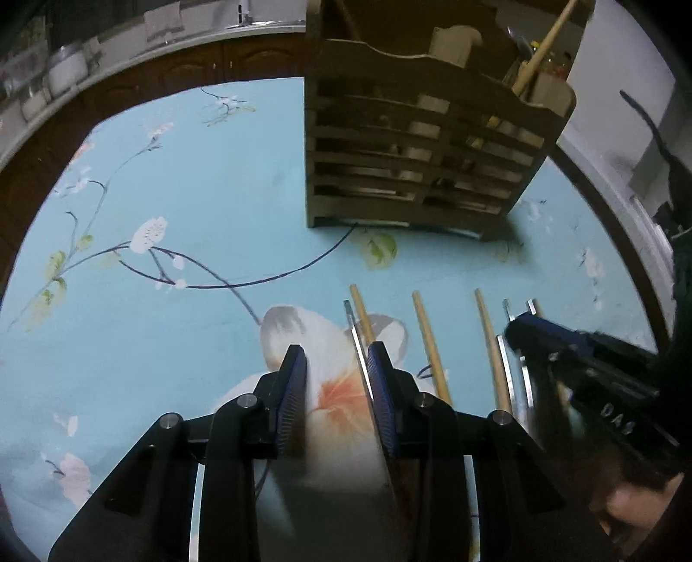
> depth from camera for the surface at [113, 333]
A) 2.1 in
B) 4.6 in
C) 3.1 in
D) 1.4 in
B
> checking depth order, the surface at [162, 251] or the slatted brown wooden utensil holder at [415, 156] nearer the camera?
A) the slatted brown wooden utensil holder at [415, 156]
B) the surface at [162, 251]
A
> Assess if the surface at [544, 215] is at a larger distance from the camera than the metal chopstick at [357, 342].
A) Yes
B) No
A
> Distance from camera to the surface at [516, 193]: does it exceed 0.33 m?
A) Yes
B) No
B
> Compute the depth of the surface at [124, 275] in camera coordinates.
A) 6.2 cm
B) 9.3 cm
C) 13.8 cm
C
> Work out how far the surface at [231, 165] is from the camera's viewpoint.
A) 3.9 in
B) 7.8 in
B
